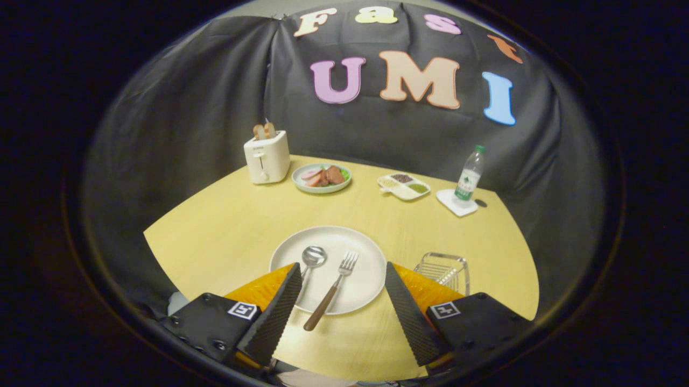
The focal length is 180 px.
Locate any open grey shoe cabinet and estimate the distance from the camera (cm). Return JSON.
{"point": null, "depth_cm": null}
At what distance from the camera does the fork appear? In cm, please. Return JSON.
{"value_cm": 23.9}
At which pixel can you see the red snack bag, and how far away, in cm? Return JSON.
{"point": null, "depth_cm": null}
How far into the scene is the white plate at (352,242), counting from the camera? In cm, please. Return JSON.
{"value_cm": 34.6}
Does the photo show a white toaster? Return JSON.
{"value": true}
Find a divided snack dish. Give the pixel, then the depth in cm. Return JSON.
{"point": [403, 186], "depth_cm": 56.4}
